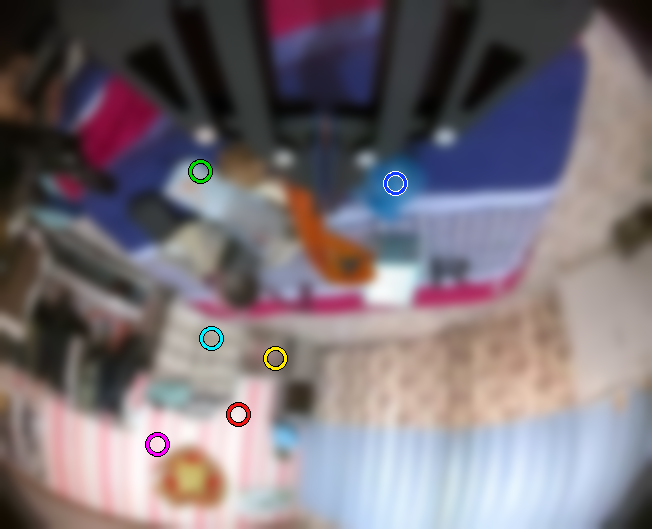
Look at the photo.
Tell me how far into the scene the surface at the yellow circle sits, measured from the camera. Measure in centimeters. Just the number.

269

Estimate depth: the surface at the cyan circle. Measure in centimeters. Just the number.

196

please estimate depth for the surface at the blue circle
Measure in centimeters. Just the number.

18

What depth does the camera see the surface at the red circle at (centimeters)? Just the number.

231

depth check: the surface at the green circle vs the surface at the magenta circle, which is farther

surface at the magenta circle

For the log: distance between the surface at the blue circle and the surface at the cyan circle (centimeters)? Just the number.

216

